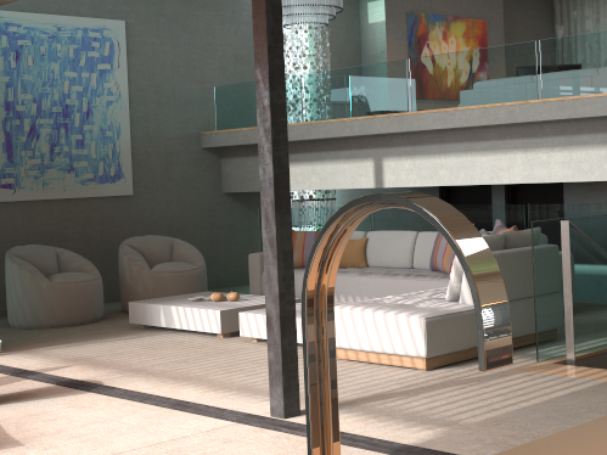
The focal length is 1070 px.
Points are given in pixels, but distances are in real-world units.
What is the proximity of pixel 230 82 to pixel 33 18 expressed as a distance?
2.72 m

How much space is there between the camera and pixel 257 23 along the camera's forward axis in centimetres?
611

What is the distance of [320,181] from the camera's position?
12.4m

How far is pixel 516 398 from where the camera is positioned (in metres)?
6.28

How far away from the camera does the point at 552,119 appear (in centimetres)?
950

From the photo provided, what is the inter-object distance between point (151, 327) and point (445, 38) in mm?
7423

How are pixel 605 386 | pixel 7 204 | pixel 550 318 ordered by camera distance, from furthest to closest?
1. pixel 7 204
2. pixel 550 318
3. pixel 605 386

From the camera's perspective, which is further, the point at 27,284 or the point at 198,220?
the point at 198,220

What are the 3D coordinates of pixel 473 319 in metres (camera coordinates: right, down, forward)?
(1.20, 0.65, 7.55)

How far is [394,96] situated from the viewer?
11.3m

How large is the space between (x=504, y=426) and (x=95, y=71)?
827cm

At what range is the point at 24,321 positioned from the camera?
1079cm

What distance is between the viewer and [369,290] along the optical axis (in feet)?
33.2

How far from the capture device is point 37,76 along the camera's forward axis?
12132 mm

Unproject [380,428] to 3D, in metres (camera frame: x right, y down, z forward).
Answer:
(0.41, 1.07, 5.77)

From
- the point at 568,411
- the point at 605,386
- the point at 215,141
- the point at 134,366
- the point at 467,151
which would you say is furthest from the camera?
the point at 215,141

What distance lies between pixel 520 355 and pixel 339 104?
195 inches

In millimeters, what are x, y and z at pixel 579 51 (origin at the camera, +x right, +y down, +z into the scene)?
(2489, -1587, 9464)

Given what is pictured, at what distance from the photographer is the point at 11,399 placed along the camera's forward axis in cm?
737

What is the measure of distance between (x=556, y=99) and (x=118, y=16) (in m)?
5.71

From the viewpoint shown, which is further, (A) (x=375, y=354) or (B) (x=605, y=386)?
(A) (x=375, y=354)

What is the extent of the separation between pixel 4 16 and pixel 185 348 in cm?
490

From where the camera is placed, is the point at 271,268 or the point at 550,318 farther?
the point at 550,318
